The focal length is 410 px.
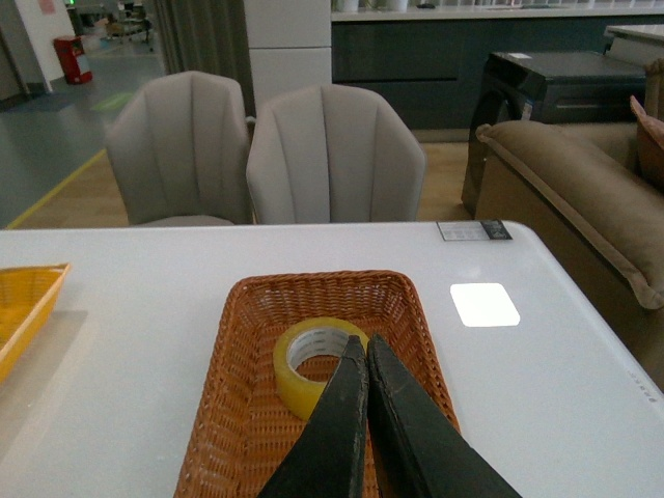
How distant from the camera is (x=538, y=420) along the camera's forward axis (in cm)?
46.6

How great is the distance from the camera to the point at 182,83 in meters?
1.29

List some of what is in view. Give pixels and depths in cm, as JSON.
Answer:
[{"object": "brown sofa", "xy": [572, 198], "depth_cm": 108.8}]

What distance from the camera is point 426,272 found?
69.0cm

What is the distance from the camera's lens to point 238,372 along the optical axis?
0.46 meters

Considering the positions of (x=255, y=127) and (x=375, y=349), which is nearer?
(x=375, y=349)

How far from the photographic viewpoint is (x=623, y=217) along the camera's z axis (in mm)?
946

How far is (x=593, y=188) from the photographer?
1.05 metres

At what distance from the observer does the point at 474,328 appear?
0.58 m

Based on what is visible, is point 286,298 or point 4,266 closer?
point 286,298

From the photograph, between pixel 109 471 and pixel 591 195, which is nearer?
pixel 109 471

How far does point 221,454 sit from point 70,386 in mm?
252

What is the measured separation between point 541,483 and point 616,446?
109 millimetres

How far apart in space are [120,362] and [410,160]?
0.80 meters

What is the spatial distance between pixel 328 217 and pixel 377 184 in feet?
0.56

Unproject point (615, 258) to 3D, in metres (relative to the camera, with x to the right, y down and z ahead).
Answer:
(0.629, 0.011, 0.907)

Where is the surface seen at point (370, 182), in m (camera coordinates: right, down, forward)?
(0.107, -0.197, 1.133)

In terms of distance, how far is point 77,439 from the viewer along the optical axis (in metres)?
0.45
